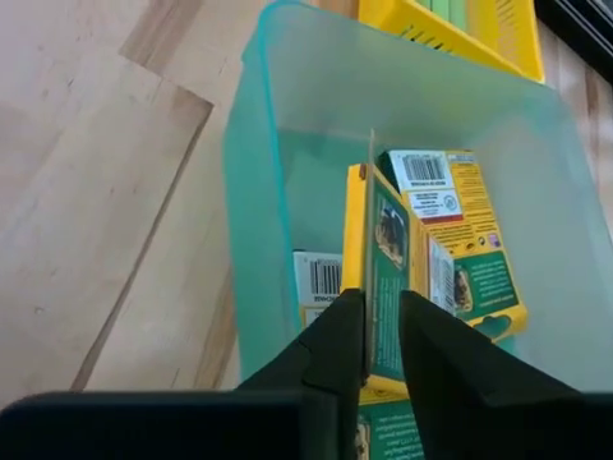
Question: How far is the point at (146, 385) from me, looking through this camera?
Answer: 150 millimeters, roughly.

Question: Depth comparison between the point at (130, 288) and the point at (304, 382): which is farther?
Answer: The point at (130, 288) is further away.

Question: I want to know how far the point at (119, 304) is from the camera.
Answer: It's 154 millimeters away.

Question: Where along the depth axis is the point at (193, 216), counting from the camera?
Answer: The point at (193, 216) sits about 176 millimeters away.

